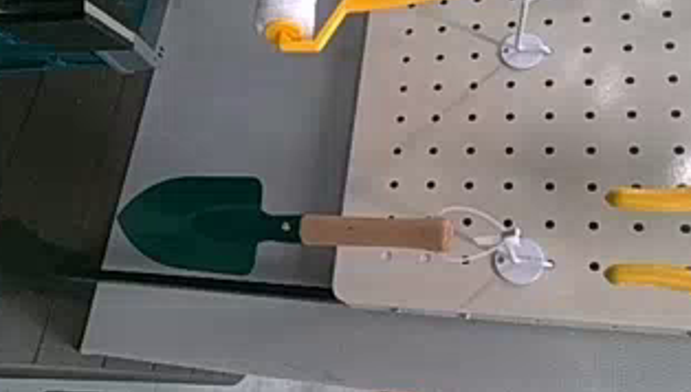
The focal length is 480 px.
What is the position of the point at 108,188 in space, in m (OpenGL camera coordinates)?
(-0.239, 0.007, -0.491)

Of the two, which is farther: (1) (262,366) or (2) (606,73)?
(1) (262,366)

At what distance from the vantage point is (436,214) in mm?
357

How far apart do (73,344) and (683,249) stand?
0.516 m

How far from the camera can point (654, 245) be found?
1.013 ft

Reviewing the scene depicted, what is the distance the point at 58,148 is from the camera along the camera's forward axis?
1.433 feet

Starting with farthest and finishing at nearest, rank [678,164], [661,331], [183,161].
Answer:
[183,161], [678,164], [661,331]

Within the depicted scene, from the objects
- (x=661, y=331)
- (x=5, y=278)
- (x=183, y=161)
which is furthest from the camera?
(x=183, y=161)

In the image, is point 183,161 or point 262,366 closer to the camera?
point 262,366

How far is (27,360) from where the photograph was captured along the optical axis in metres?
0.409

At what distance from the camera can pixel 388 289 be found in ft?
1.135

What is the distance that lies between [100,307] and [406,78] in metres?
0.359

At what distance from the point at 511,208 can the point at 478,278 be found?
0.058 m

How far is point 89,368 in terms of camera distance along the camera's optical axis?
1.553 ft

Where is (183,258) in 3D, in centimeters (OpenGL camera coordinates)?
(-10.2, -4.0, -30.2)

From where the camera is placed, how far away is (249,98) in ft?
1.629

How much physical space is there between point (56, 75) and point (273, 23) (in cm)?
22.9

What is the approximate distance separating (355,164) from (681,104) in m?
0.245

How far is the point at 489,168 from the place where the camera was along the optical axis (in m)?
0.359

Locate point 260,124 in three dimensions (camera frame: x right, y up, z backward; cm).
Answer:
(-8.3, 7.1, -48.2)

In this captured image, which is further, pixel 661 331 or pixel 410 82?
pixel 410 82

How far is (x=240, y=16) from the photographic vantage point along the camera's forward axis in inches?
21.29

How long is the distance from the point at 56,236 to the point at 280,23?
28.3 centimetres
